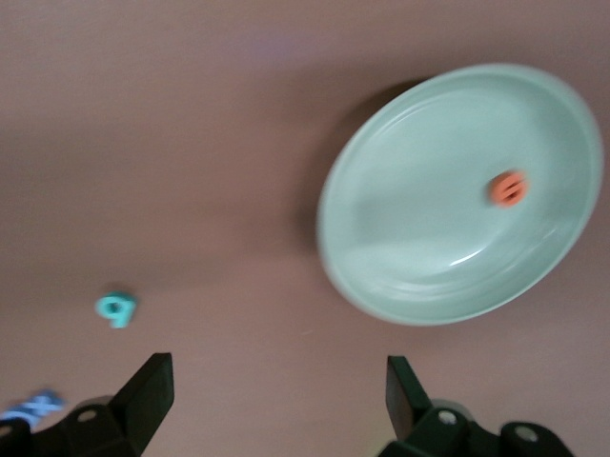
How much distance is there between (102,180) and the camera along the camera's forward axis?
25.6 cm

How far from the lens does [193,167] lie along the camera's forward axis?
256mm

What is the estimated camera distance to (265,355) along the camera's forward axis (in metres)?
0.348

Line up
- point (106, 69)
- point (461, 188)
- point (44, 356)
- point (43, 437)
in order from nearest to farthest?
point (43, 437) < point (106, 69) < point (461, 188) < point (44, 356)

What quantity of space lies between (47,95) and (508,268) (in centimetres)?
35.6

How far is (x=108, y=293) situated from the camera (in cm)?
30.0

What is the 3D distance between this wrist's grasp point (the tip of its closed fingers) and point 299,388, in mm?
235

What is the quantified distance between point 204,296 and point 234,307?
2.7cm

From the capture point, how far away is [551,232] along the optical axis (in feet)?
0.929

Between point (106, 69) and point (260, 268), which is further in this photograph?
point (260, 268)

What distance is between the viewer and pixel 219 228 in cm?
28.0

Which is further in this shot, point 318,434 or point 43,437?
point 318,434

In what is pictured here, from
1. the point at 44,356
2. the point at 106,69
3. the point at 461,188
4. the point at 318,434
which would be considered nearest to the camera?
the point at 106,69

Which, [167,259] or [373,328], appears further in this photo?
[373,328]

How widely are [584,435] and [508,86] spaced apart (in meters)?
0.463

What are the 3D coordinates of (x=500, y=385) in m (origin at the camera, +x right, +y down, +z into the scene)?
(0.209, 0.168, 0.394)

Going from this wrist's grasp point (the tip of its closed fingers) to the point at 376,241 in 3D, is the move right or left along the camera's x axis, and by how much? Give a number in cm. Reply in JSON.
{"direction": "right", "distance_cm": 6.5}

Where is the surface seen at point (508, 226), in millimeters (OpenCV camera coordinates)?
(160, -3, 292)

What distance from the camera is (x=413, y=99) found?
9.10 inches

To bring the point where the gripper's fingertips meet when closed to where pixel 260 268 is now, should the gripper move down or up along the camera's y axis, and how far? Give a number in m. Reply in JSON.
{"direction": "up", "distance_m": 0.029}

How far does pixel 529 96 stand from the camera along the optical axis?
0.774ft

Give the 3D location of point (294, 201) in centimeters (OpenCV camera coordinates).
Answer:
(-1.0, -2.1, 27.4)

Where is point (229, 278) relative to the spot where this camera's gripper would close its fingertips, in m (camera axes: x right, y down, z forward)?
(-0.053, -0.020, 0.139)

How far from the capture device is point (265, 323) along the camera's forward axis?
329mm

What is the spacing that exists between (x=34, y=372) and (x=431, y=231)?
37.7 cm

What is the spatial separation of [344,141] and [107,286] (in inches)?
8.72

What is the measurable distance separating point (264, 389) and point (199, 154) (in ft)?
0.810
